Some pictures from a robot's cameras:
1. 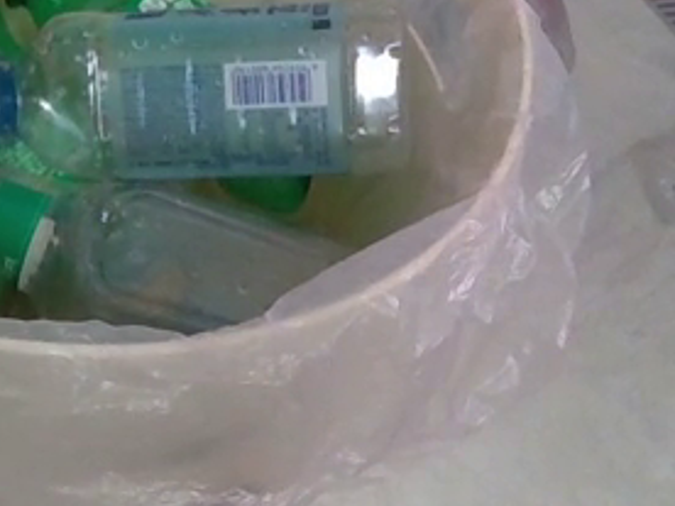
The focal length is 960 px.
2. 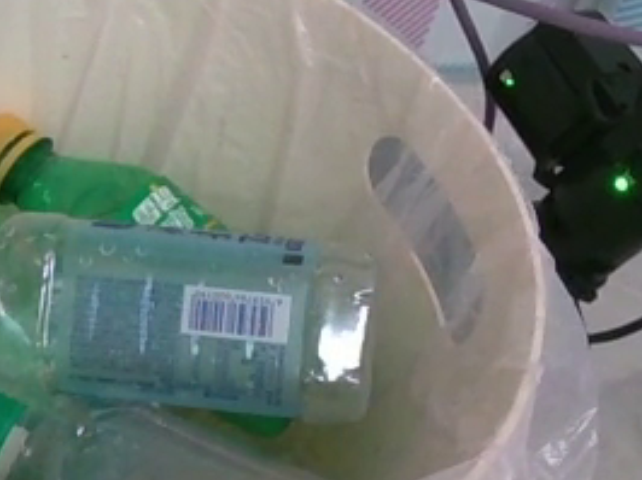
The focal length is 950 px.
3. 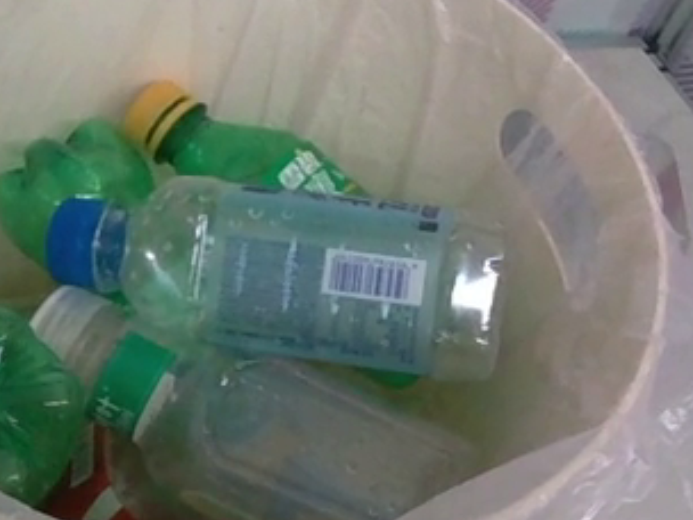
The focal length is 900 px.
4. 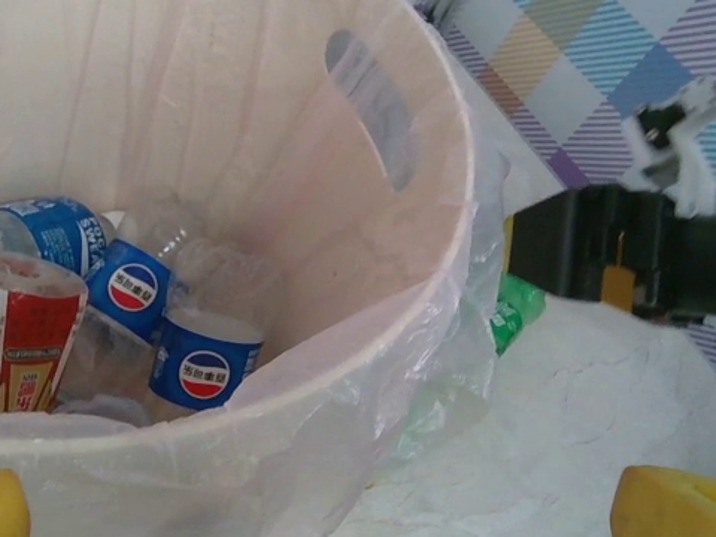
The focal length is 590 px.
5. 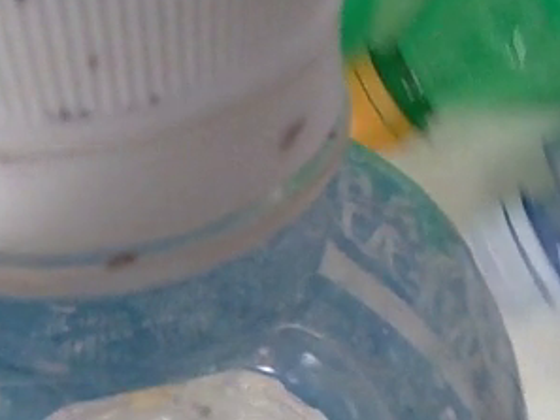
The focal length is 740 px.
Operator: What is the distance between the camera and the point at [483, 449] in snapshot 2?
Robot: ~21.6 cm
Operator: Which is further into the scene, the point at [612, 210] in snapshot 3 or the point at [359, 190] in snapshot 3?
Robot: The point at [359, 190] in snapshot 3
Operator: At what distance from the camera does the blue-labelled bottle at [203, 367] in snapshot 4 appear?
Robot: ~31.5 cm
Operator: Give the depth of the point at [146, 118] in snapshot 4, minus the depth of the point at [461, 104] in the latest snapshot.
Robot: 12.7 cm
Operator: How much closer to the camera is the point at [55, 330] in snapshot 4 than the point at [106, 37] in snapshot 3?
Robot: 10.4 cm
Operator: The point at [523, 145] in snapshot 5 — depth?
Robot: ~24.5 cm
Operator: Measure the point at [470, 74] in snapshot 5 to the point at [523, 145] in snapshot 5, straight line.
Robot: ~4.8 cm
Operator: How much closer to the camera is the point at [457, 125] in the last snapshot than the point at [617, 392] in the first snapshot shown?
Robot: 34.3 cm
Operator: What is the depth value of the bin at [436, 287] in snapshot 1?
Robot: ~22.6 cm
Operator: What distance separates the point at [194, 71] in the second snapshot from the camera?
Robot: ~37.6 cm
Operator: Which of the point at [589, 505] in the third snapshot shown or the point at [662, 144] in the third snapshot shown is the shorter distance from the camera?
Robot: The point at [589, 505] in the third snapshot shown
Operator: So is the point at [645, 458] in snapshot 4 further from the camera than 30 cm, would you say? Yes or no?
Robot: Yes
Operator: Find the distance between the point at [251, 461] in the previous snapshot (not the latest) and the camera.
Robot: ~11.5 cm
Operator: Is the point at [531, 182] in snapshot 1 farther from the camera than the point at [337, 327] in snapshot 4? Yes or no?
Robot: Yes
